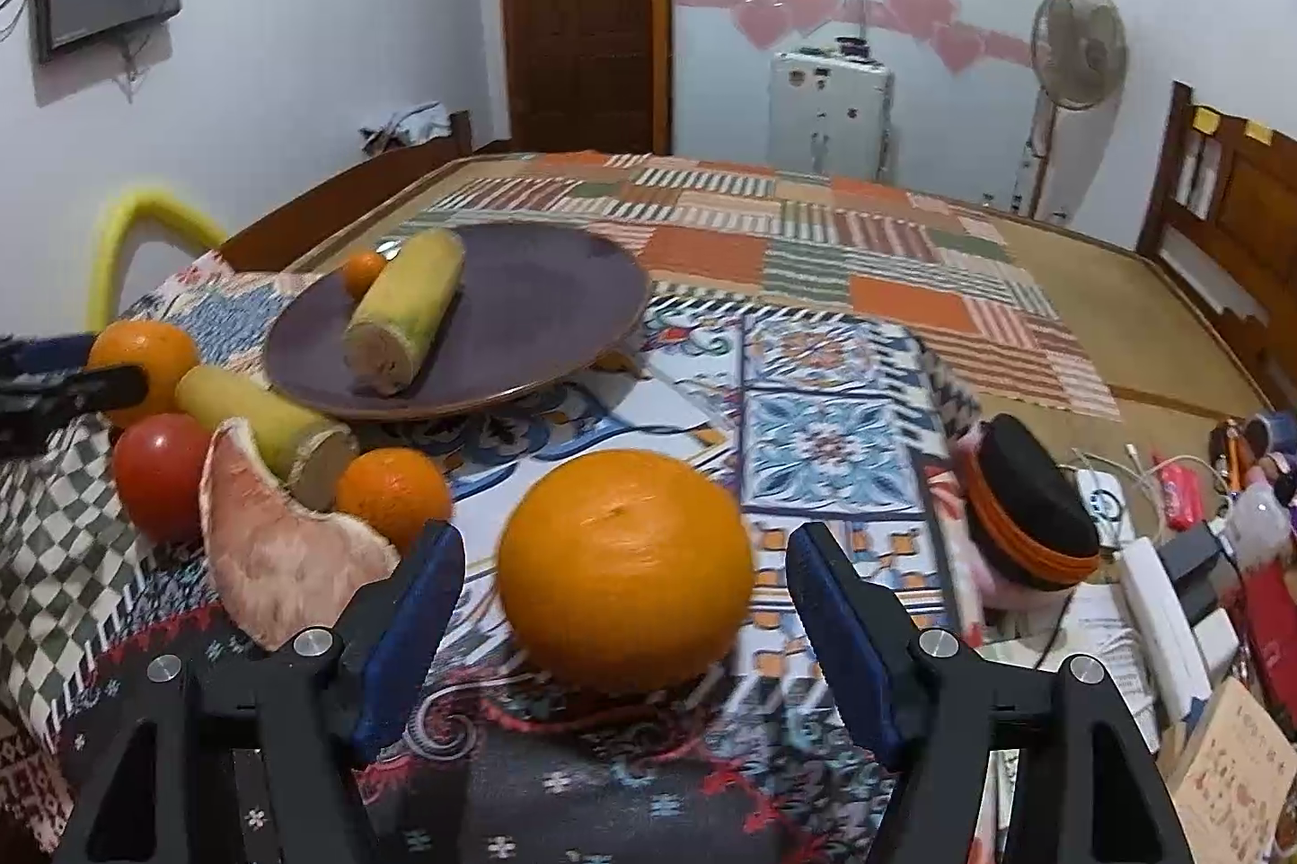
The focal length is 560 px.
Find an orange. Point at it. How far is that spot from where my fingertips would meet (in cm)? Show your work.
Where the fingertips would meet: at (625, 548), depth ≈ 12.9 cm
Orange: at (625, 559), depth ≈ 10.6 cm
Ahead = object depth − fingertip depth = 10.6 − 12.9 = -2.3 cm
Right of the fingertips ≈ 0.0 cm
Down from the fingertips ≈ -0.4 cm
Total distance = √(ahead² + right² + down²) = √((-2.3)² + 0.0² + (-0.4)²) = 2.3 cm
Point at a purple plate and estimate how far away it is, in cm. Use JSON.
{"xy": [545, 299], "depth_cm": 27.9}
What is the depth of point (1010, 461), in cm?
31.1
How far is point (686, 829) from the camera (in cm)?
10.0
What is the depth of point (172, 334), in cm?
20.2
